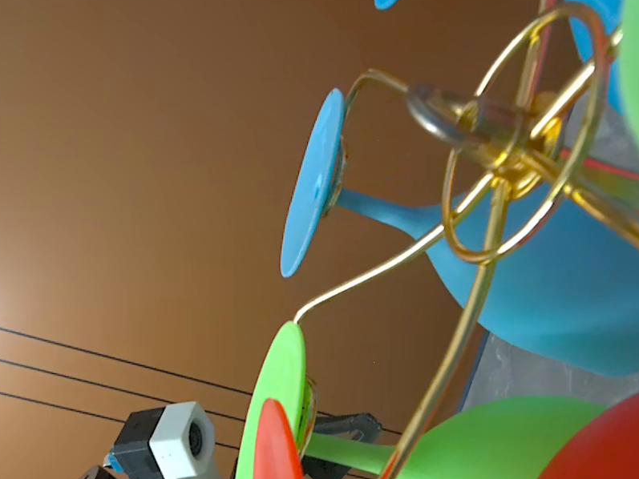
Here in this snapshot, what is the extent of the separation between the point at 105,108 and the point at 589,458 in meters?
0.611

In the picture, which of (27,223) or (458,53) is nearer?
(27,223)

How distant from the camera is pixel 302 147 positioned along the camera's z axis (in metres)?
0.670

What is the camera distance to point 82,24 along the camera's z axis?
61.0 centimetres

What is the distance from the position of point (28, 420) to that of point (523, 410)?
62.9 cm

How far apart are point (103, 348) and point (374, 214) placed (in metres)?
0.511

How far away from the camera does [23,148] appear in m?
0.607

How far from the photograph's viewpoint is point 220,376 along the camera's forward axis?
67.5 cm

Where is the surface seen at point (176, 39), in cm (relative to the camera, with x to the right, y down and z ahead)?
(-15.9, -20.3, 63.1)

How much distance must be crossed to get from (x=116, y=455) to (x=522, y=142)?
0.856 feet

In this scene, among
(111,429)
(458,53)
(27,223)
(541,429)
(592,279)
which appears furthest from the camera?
(458,53)

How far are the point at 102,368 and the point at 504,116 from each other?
2.054ft

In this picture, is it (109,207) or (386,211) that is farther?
(109,207)

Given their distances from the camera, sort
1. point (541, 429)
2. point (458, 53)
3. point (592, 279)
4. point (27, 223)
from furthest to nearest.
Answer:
point (458, 53), point (27, 223), point (592, 279), point (541, 429)

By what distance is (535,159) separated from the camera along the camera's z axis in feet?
0.405

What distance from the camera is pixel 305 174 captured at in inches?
10.23

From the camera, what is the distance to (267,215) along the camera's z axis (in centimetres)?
66.9

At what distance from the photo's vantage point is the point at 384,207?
0.243 metres

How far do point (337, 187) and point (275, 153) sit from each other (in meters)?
0.454

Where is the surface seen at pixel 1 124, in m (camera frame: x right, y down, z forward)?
(-0.344, -0.112, 0.601)

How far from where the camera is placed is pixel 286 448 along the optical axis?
10.3 centimetres

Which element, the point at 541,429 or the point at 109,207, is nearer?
the point at 541,429

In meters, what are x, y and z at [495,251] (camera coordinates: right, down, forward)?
(0.040, 0.003, 0.124)
